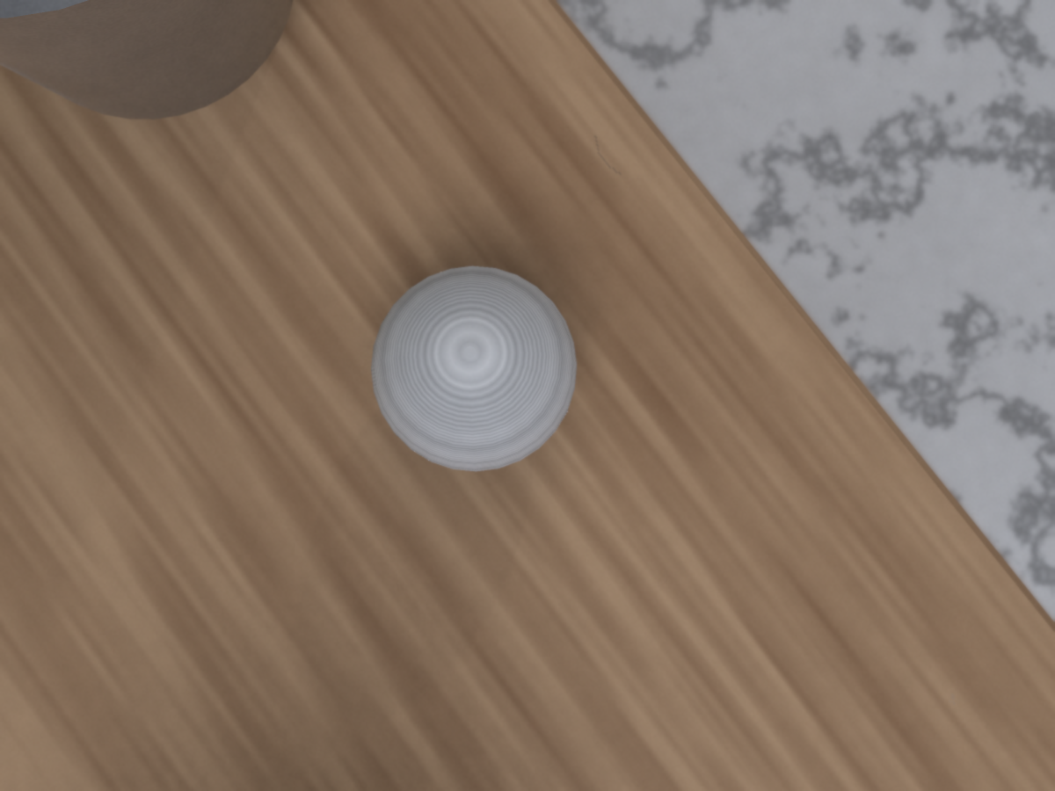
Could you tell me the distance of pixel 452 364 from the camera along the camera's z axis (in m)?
0.257

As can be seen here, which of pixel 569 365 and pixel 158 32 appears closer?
pixel 158 32

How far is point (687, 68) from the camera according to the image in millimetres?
1178

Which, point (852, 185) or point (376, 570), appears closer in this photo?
point (376, 570)

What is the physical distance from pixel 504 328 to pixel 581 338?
4.2cm

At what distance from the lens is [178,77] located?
27.5 cm

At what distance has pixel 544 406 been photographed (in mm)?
264

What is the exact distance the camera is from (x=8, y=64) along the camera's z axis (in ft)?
0.841

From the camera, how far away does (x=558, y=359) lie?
0.870 ft

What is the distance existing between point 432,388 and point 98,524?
0.084 meters

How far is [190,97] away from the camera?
29.2 centimetres

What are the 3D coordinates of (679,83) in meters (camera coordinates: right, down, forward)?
(0.125, -0.258, 1.177)

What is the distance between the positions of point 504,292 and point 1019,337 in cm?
97.2

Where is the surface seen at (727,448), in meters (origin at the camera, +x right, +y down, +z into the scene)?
(0.041, 0.011, 0.295)

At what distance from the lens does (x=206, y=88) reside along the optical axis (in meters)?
0.291

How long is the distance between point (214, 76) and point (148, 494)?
86mm

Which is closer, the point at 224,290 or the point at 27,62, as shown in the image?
the point at 27,62
